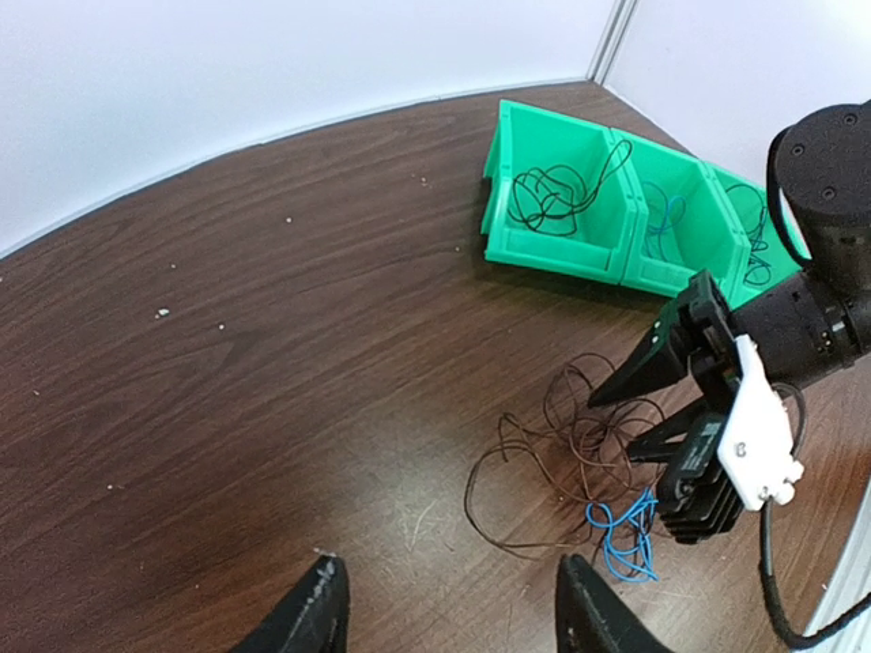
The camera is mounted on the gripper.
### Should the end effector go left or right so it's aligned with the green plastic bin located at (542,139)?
right

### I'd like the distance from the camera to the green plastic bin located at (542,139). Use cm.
44.0

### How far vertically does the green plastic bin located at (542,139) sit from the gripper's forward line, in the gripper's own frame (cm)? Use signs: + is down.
-9.7

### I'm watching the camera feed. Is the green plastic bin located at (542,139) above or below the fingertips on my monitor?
above

